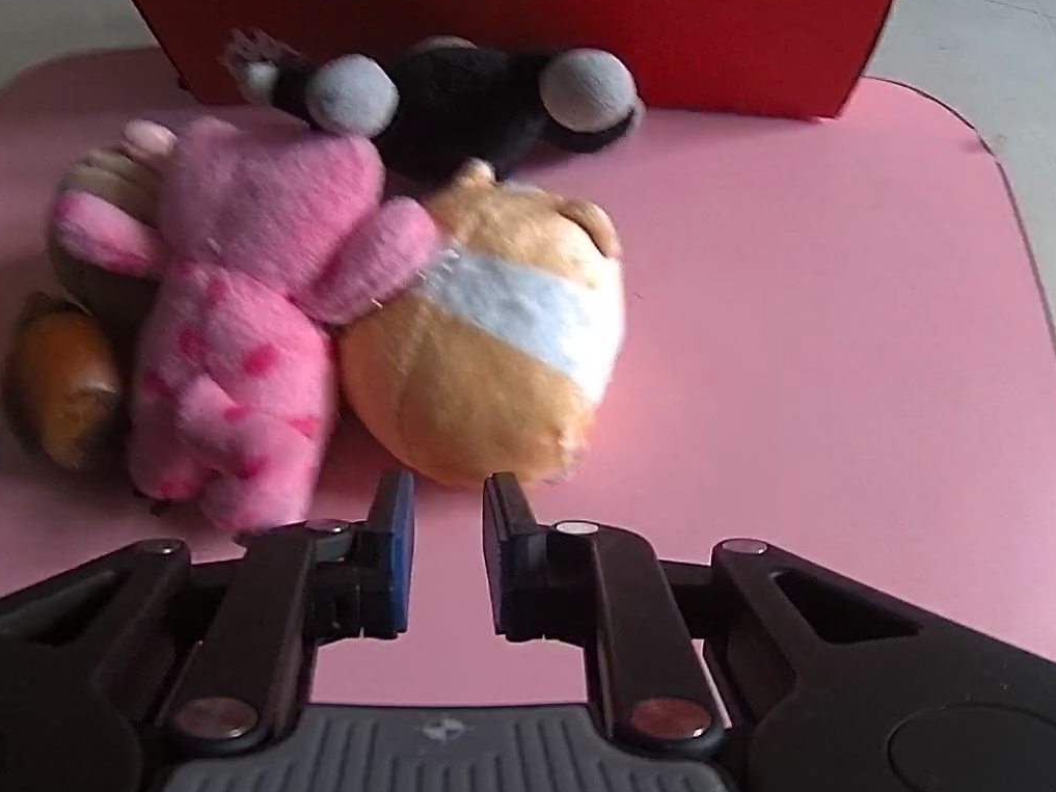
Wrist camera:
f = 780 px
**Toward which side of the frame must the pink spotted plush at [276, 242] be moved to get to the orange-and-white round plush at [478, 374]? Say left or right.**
Right.

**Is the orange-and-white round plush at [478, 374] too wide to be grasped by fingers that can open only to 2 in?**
Yes.

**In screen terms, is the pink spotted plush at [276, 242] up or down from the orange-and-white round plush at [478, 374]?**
Up.

